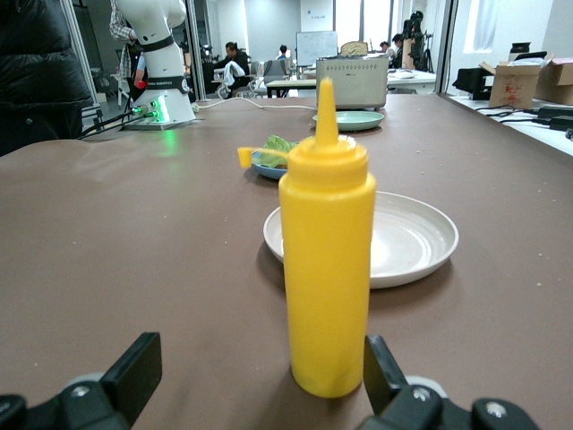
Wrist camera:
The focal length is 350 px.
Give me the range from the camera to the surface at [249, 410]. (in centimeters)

20.6 cm or so.

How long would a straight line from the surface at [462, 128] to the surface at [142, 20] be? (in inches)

Around 36.5 in.

